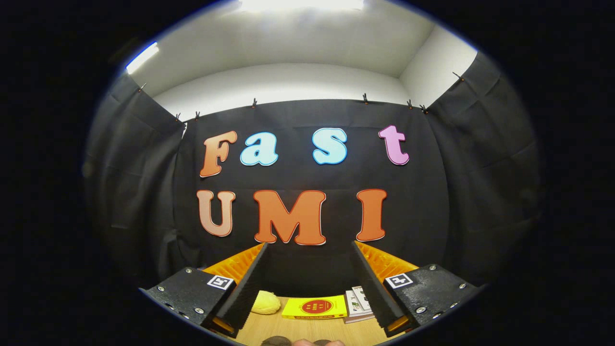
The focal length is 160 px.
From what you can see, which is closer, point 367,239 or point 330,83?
point 367,239

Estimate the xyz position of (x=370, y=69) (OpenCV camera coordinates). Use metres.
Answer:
(0.783, -1.714, 1.543)

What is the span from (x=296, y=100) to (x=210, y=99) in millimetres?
1277

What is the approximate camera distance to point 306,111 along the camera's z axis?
36.15 inches

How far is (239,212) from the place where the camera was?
2.493 ft

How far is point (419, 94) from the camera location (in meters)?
1.276

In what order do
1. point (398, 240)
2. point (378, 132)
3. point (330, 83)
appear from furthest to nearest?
point (330, 83) > point (378, 132) > point (398, 240)

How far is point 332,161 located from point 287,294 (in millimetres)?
873

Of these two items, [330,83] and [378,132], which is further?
[330,83]

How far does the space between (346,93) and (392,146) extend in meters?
0.960

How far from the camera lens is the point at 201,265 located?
0.739 meters

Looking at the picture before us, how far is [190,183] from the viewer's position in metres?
0.855

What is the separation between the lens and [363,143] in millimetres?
831

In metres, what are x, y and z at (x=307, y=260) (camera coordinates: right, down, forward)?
(-0.025, 0.456, 0.681)

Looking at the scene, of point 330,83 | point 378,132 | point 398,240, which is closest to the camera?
point 398,240

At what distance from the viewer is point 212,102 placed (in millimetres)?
1348

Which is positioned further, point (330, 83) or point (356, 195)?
point (330, 83)

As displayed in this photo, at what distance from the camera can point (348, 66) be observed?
1.554 meters

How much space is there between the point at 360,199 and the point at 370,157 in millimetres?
269

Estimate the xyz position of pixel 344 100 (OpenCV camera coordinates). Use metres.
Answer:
(0.218, -0.622, 0.942)

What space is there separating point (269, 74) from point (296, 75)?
0.359 meters

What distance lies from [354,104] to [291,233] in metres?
0.982

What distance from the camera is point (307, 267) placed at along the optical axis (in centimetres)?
67.1
